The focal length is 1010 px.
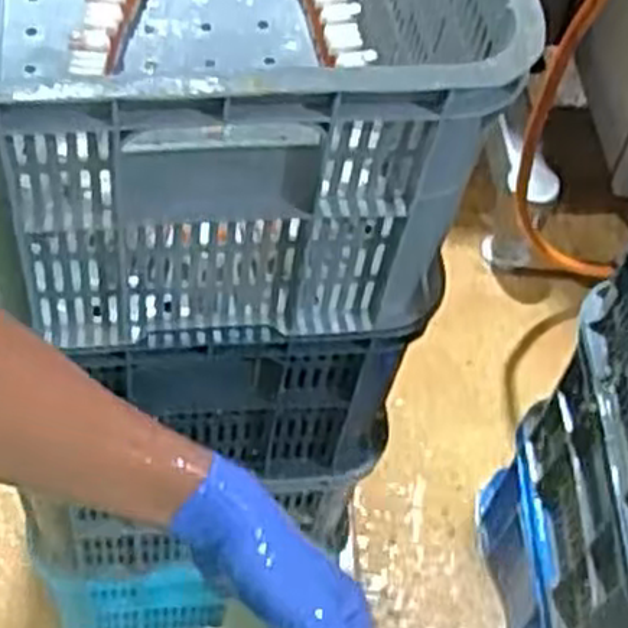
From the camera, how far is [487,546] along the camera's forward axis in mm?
1464

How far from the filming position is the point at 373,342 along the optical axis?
0.75 metres

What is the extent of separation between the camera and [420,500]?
5.048 ft

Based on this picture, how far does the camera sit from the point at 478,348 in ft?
5.43

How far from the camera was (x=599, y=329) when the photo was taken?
1050 millimetres

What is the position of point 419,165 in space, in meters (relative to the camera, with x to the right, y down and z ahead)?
(0.062, -0.089, 0.601)

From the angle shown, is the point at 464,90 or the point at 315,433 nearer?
the point at 464,90

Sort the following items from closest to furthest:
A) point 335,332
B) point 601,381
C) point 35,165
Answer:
point 35,165, point 335,332, point 601,381

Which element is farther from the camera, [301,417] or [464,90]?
[301,417]

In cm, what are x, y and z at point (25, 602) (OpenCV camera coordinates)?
(-40.7, 40.4, 142.6)

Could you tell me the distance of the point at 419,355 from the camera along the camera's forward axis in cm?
165.5

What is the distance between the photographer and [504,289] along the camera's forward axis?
1.74 m

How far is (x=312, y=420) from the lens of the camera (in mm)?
885

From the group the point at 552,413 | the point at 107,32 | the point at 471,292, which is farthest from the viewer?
the point at 471,292

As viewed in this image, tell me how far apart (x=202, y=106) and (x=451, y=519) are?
110.7 cm

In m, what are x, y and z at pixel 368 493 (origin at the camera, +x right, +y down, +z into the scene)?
(0.078, 0.264, 1.557)

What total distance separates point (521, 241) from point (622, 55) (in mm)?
412

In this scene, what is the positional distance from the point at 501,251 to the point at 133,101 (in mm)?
1337

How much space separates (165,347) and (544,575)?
66.4 centimetres

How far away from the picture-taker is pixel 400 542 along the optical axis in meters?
1.49

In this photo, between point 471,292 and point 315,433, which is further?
point 471,292

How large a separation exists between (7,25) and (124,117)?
1.465 feet

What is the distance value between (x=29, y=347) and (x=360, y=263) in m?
0.31
